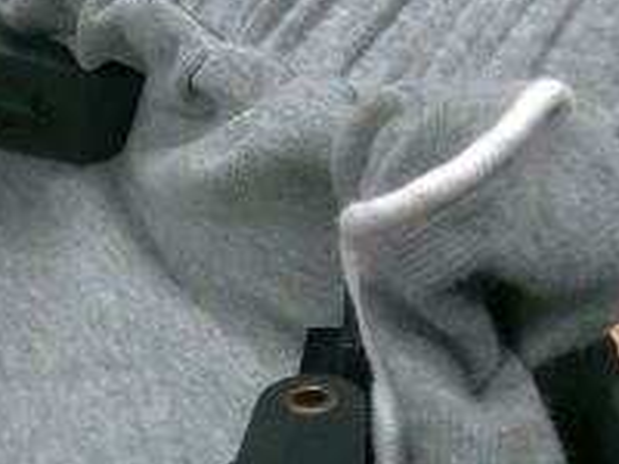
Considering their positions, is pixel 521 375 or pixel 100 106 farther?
pixel 100 106

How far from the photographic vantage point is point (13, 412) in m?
0.117

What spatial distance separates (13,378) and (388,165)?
3.15 inches

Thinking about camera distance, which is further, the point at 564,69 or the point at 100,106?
the point at 100,106

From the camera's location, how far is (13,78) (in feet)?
0.352

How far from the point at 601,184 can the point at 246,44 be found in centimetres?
5.8

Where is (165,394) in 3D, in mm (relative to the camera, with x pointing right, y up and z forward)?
(-23, -26, 111)

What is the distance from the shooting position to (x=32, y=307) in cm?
13.0

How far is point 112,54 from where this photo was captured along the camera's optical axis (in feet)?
0.366

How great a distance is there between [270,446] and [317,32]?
0.062 m

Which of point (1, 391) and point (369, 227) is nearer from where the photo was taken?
point (369, 227)

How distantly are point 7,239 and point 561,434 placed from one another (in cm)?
11.2

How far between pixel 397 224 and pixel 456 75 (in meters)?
0.025

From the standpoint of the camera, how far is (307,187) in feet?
0.313

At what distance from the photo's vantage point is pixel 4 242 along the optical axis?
0.460 feet

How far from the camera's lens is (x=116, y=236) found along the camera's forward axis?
131 millimetres

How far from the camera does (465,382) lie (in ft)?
0.240

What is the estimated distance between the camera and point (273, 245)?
107mm

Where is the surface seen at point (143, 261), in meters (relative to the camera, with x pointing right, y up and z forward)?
(-0.030, -0.006, 0.129)

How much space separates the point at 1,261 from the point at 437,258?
0.324 feet

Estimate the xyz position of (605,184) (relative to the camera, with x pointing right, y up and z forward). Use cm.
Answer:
(3.1, 0.5, 6.8)
